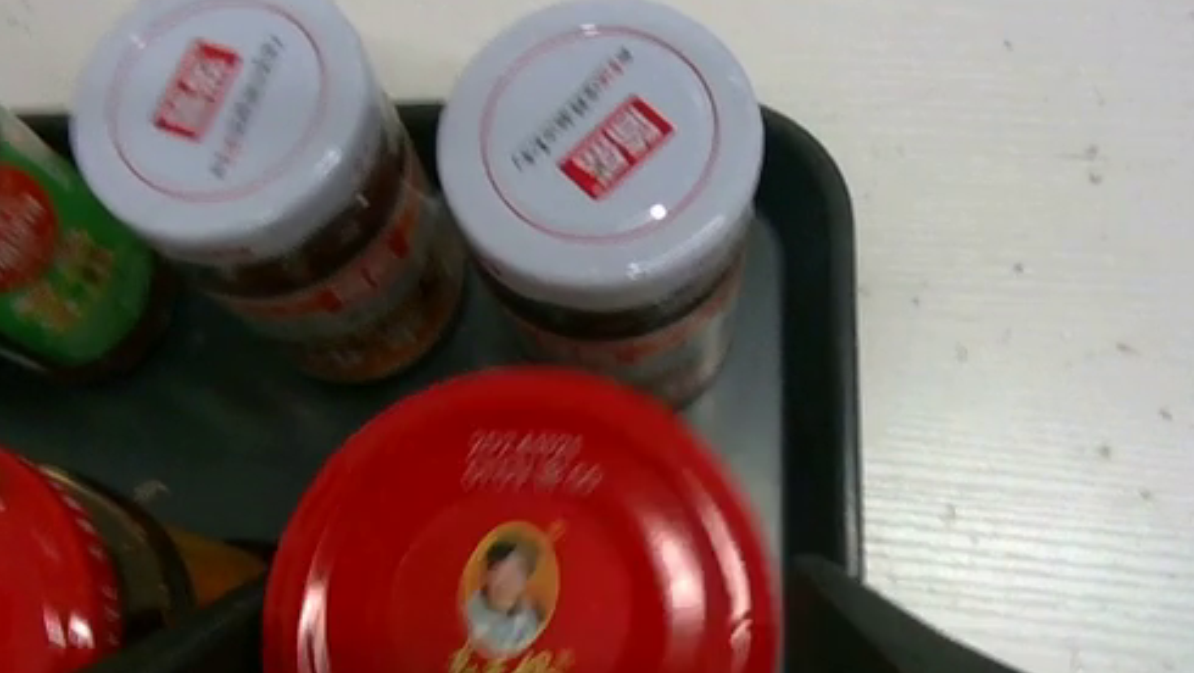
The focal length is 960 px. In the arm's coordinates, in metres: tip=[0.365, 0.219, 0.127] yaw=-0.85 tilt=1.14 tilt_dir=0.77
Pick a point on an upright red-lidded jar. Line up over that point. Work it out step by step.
Upright red-lidded jar: at (520, 625)
Where the gripper would land: (547, 586)
Offset right in the picture ≈ 0.003 m
Offset up in the picture ≈ -0.010 m
Picture right, in the arm's axes = (cos(yaw), sin(yaw)) = (cos(-0.85), sin(-0.85)) = (0.660, -0.751)
Picture up, in the arm's axes = (-sin(yaw), cos(yaw)) = (0.751, 0.660)
Move = offset right × picture right + offset up × picture up = 0.003 × (0.660, -0.751) + (-0.010) × (0.751, 0.660) = (-0.006, -0.009) m
New position = tip + move = (0.365, 0.219) + (-0.006, -0.009) = (0.359, 0.210) m
Distance to move = √((-0.006)² + (-0.009)²) = 0.011 m
Already lined up (within 0.02 m)? 0.011 < 0.02, so yes
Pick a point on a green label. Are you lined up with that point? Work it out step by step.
Green label: at (28, 259)
Where the gripper would land: (547, 586)
Offset right in the picture ≈ -0.128 m
Offset up in the picture ≈ 0.085 m
Picture right, in the arm's axes = (cos(yaw), sin(yaw)) = (cos(-0.85), sin(-0.85)) = (0.660, -0.751)
Picture up, in the arm's axes = (-sin(yaw), cos(yaw)) = (0.751, 0.660)
Move = offset right × picture right + offset up × picture up = -0.128 × (0.660, -0.751) + 0.085 × (0.751, 0.660) = (-0.021, 0.152) m
New position = tip + move = (0.365, 0.219) + (-0.021, 0.152) = (0.344, 0.371) m
Distance to move = √((-0.021)² + 0.152²) = 0.153 m
Lined up (within 0.02 m)? 0.153 ≥ 0.02, so no
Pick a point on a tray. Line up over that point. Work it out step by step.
Tray: at (834, 357)
Where the gripper would land: (547, 586)
Offset right in the picture ≈ 0.062 m
Offset up in the picture ≈ 0.067 m
Picture right, in the arm's axes = (cos(yaw), sin(yaw)) = (cos(-0.85), sin(-0.85)) = (0.660, -0.751)
Picture up, in the arm's axes = (-sin(yaw), cos(yaw)) = (0.751, 0.660)
Move = offset right × picture right + offset up × picture up = 0.062 × (0.660, -0.751) + 0.067 × (0.751, 0.660) = (0.091, -0.002) m
New position = tip + move = (0.365, 0.219) + (0.091, -0.002) = (0.456, 0.217) m
Distance to move = √(0.091² + (-0.002)²) = 0.091 m
Already lined up (within 0.02 m)? 0.091 ≥ 0.02, so no
